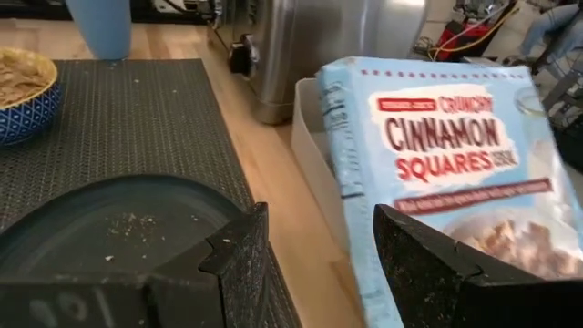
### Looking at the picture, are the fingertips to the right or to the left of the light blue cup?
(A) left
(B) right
B

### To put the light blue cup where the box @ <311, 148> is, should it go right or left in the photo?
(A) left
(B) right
B

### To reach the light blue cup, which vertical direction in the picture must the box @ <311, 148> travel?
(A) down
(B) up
B

